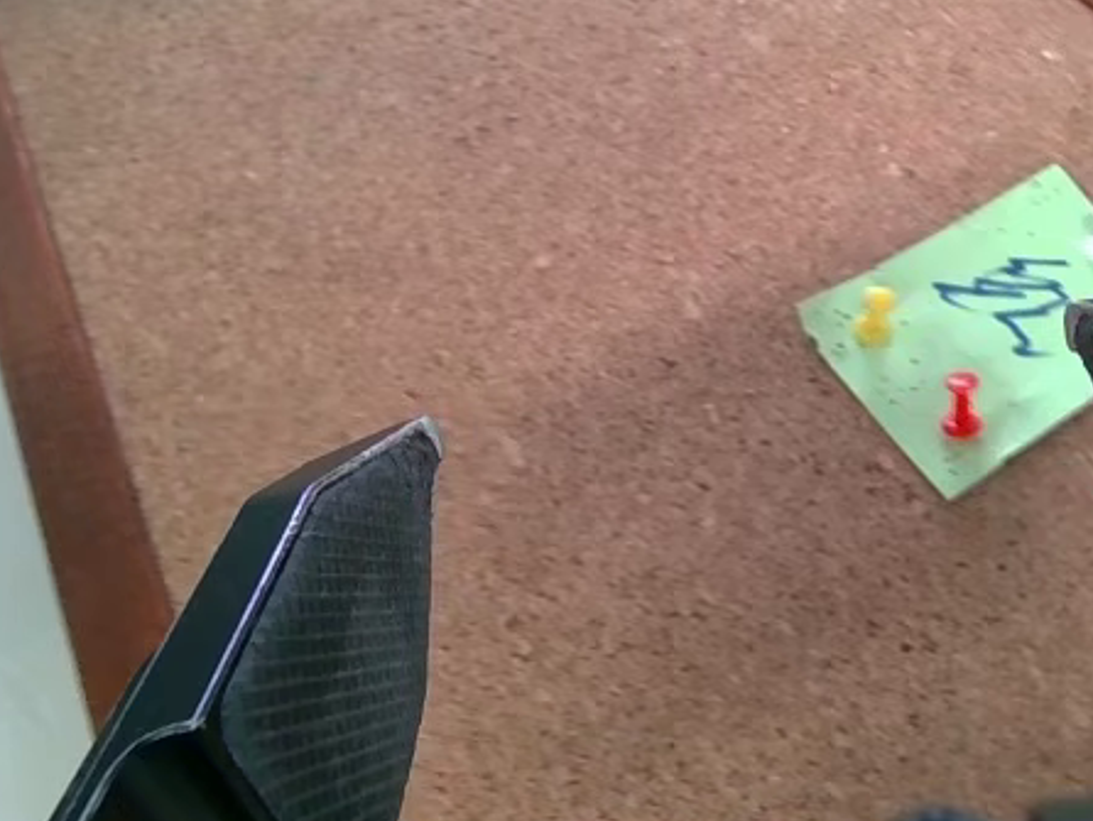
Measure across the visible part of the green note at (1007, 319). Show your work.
Actual span ≈ 5.2 cm
Edges: (943, 228), (1074, 412)
Apparent span = sqrt((1074 - 943)^2 + (412 - 228)^2) = 226 px
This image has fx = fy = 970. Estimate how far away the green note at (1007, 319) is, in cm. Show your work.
Depth = focal length * actual span / apparent span = 970 * 5.2 / 226 = 22.3 cm
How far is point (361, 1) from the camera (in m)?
0.268
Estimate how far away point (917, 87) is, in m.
0.252
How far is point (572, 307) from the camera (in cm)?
21.6
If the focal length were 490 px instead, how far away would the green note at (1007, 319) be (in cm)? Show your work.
Depth = focal length * actual span / apparent span = 490 * 5.2 / 226 = 11.3 cm
